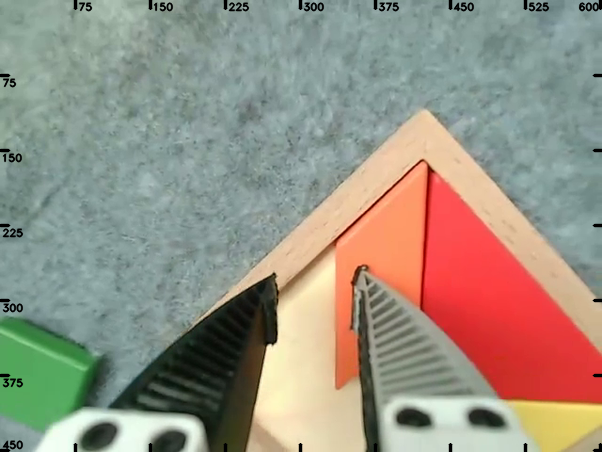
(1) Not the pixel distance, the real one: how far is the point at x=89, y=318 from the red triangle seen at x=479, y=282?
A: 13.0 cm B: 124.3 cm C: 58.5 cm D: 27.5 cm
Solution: A: 13.0 cm
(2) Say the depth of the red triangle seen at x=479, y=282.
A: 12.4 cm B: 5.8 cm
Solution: A: 12.4 cm
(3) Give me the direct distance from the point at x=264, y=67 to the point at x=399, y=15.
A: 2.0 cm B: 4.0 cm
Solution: B: 4.0 cm
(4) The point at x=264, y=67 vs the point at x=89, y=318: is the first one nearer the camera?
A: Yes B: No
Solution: A: Yes
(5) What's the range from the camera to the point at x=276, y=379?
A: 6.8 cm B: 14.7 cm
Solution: B: 14.7 cm
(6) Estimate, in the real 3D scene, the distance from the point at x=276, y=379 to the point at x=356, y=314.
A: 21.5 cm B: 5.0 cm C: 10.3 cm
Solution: B: 5.0 cm
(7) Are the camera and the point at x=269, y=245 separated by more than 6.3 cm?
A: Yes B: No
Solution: A: Yes
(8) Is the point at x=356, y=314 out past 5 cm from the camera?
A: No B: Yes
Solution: B: Yes
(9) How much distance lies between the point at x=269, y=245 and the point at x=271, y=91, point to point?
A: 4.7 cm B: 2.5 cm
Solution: A: 4.7 cm
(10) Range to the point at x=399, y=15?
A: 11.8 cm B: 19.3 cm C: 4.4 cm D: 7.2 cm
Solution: A: 11.8 cm
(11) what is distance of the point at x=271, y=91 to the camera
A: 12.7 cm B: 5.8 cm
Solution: A: 12.7 cm
